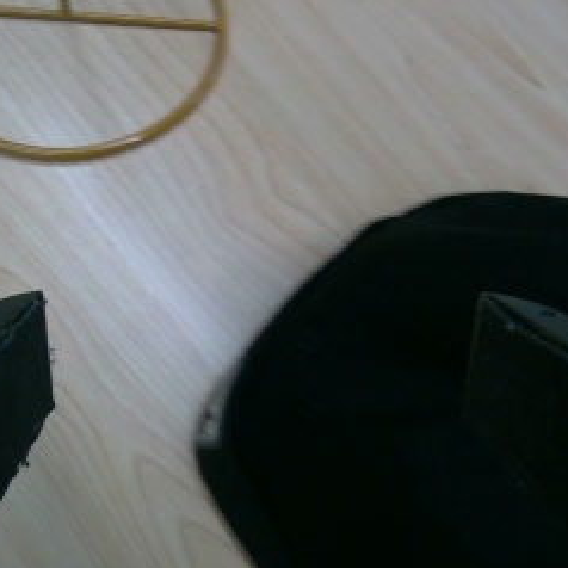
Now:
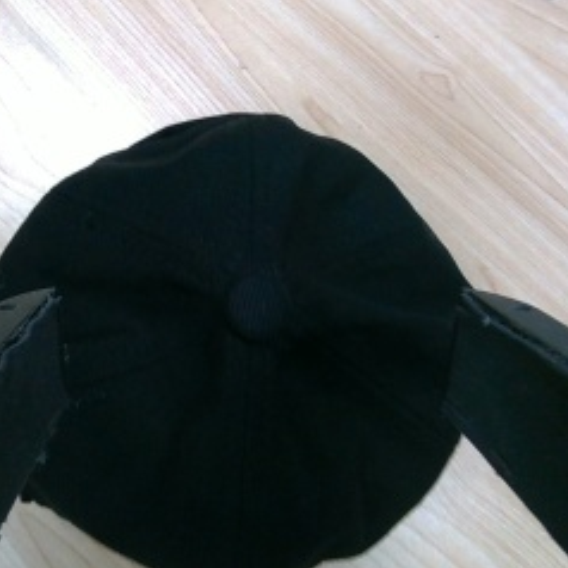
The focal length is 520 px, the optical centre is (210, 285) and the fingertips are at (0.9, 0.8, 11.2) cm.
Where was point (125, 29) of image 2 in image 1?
[353, 97]
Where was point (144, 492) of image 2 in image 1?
out of view
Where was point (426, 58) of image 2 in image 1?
out of view
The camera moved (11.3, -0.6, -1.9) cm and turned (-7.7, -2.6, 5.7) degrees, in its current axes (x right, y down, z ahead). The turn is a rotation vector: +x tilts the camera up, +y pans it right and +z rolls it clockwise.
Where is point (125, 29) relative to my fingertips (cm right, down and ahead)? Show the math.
Same point in image 1: (353, 97)
Lens distortion: small
With the camera's turn undone = (353, 97) rotated by (7.7, 2.6, -5.7) degrees = (364, -6)
Disparity in x = 364 - 125 = 239 px
Pixels from centre = 364 - 210 = 154 px
Depth = (focal length * move right - pixels from centre * move ahead) / disparity = (520 * 11.3 - 154 * (-1.9)) / 239 = (5876 - (-292.6)) / 239 = 6168.6 / 239 = 25.8 cm
Right of the camera = (x - centre x) * depth / focal length = (125 - 210) * 25.8 / 520 = -4.2 cm
Down from the camera = (y - centre y) * depth / focal length = (29 - 285) * 25.8 / 520 = -12.7 cm
Offset = (right, down, depth) - fingertips = (-4.2, -12.7, 25.8) - (0.9, 0.8, 11.2) = (-5.1, -13.5, 14.6) cm
Would closing now pinch that exact spot? no
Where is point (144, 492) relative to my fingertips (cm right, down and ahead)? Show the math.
Same point in image 1: out of view, so can't triangulate
Depth: about 16.0 cm
Right of the camera = (x - centre x) * depth / focal length = (144 - 210) * 16.0 / 520 = -2.0 cm
Down from the camera = (y - centre y) * depth / focal length = (492 - 285) * 16.0 / 520 = 6.4 cm
Offset = (right, down, depth) - fingertips = (-2.0, 6.4, 16.0) - (0.9, 0.8, 11.2) = (-2.9, 5.6, 4.8) cm
Would closing now pinch that exact spot? no
